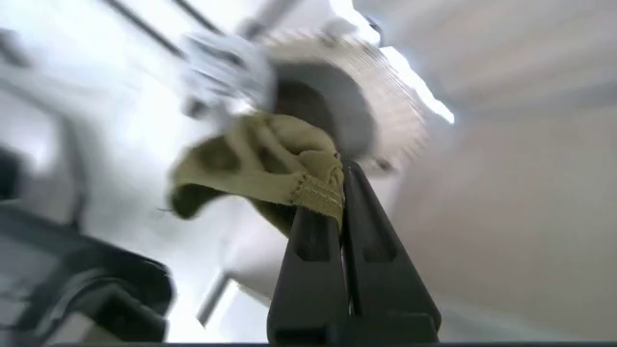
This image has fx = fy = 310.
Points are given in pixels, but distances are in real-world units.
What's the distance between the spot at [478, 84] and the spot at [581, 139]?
0.509 meters

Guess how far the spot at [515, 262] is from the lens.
0.938 meters

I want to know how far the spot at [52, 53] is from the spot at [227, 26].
0.499 meters

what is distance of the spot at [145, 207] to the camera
0.885 meters

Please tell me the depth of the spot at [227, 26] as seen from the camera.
1.041 meters

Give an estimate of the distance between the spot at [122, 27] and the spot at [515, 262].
1.356 meters

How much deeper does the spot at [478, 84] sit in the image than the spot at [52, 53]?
0.613 meters

